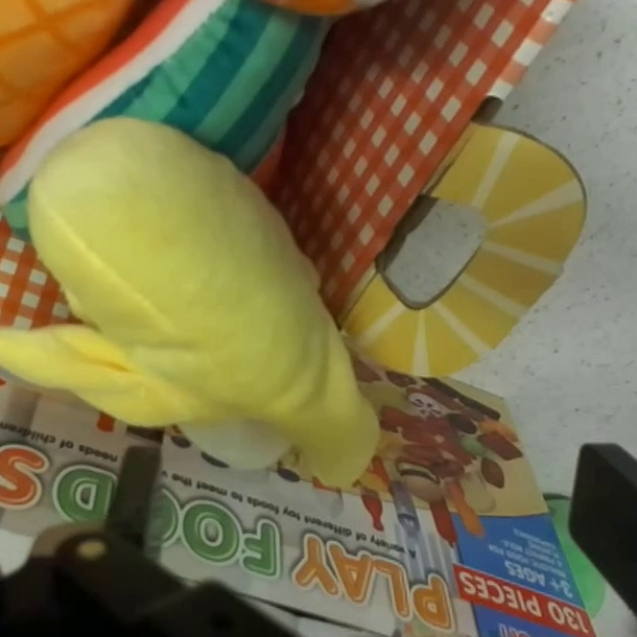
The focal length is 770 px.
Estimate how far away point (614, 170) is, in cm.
30.6
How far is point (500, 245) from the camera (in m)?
0.206
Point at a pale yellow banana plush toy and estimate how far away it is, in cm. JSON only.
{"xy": [204, 347], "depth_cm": 18.3}
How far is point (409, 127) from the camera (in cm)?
21.6
